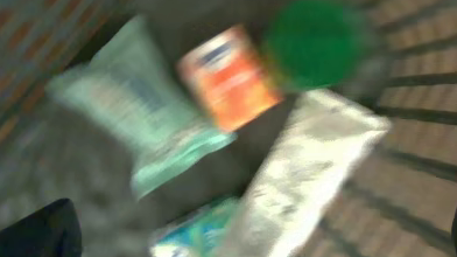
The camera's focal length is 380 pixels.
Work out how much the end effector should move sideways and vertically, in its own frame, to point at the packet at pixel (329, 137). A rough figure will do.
Right by 2 inches, down by 4 inches.
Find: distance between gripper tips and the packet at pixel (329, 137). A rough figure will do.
9 inches.
